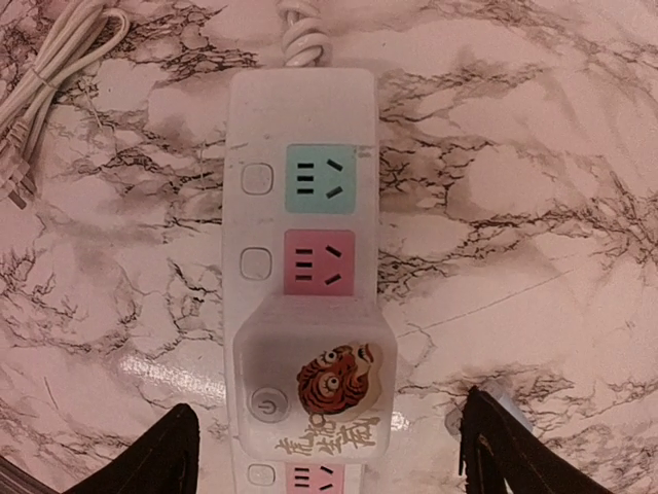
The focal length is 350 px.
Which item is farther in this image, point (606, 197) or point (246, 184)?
point (606, 197)

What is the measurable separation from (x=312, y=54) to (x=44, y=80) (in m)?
0.191

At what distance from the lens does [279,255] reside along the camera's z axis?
0.565ft

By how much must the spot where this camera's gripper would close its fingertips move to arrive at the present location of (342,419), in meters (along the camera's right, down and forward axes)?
(0.007, 0.009, 0.020)

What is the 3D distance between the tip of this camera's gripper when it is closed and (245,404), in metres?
0.036

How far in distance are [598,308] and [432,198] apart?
0.498ft

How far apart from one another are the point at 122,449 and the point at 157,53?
0.290 m

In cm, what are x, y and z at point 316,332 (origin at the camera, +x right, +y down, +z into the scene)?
(-0.1, 2.9, 11.4)

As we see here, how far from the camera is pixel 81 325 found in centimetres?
20.9

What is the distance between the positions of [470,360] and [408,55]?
0.640ft

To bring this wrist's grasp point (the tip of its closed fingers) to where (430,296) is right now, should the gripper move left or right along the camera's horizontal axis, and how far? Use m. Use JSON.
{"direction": "right", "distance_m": 0.063}

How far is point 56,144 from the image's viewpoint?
20.6 centimetres

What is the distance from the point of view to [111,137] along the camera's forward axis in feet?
0.672

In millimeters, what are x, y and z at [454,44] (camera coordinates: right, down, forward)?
(88, -130, 196)

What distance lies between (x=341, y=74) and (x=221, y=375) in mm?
187

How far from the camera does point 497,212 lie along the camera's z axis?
7.80 inches

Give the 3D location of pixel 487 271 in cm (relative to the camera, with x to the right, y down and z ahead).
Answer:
(10.1, 1.6, 19.9)

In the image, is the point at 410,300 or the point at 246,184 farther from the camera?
the point at 410,300

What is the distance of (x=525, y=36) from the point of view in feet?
0.635

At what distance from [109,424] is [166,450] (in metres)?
0.202

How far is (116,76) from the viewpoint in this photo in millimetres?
204

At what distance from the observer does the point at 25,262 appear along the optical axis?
210mm

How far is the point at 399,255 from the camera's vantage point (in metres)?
0.201

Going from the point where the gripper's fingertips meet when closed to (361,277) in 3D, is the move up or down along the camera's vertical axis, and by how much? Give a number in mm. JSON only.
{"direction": "up", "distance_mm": 36}
